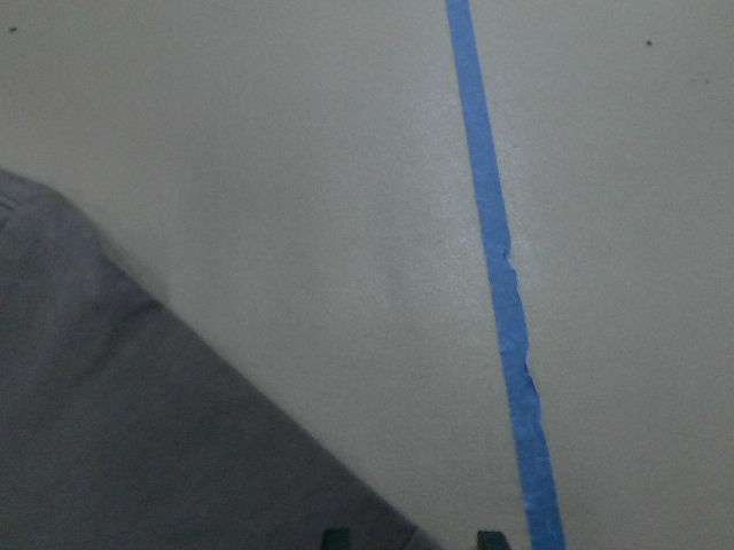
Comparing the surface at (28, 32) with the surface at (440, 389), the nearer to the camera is the surface at (440, 389).
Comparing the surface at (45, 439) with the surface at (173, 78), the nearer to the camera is the surface at (45, 439).
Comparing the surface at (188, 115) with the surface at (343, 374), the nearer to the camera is the surface at (343, 374).
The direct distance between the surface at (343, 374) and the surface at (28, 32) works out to 23.5 centimetres.
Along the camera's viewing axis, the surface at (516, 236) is 19.5 centimetres out.
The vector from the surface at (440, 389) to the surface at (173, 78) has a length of 18.1 centimetres.
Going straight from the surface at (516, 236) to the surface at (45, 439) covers 18.1 centimetres.
